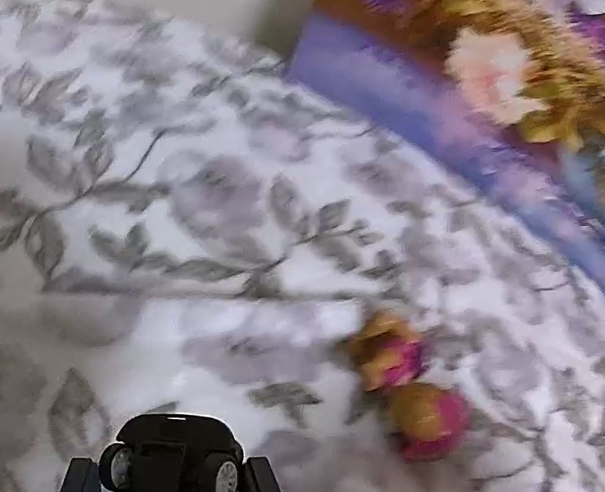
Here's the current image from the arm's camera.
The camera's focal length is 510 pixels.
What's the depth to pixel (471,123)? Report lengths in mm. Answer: 393 millimeters
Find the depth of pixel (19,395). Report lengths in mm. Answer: 187 millimeters
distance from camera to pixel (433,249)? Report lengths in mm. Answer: 346 millimeters
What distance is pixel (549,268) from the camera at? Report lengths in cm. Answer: 39.7 centimeters
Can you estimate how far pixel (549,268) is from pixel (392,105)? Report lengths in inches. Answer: 7.3 inches
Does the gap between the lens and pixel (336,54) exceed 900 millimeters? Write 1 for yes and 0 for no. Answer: 0
